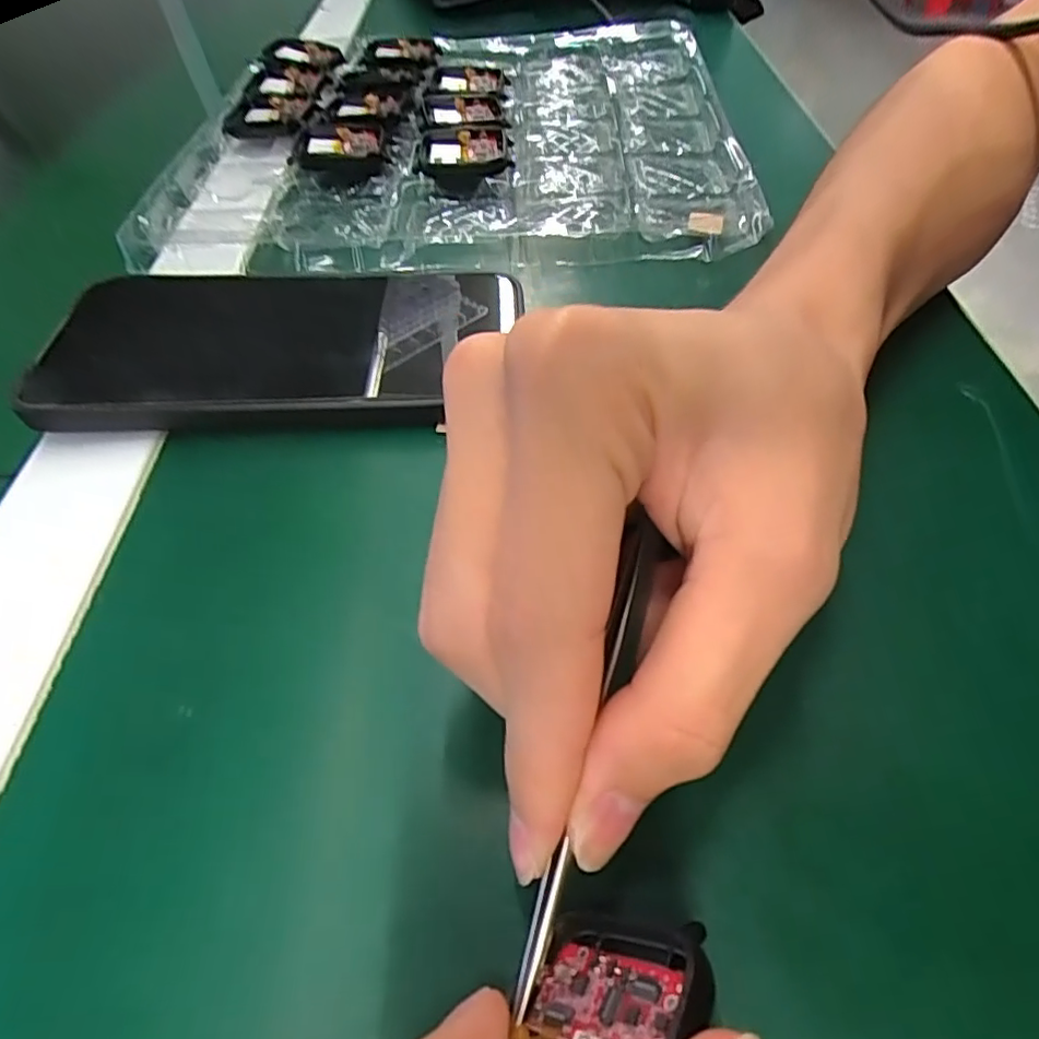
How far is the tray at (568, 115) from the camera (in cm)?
35.3
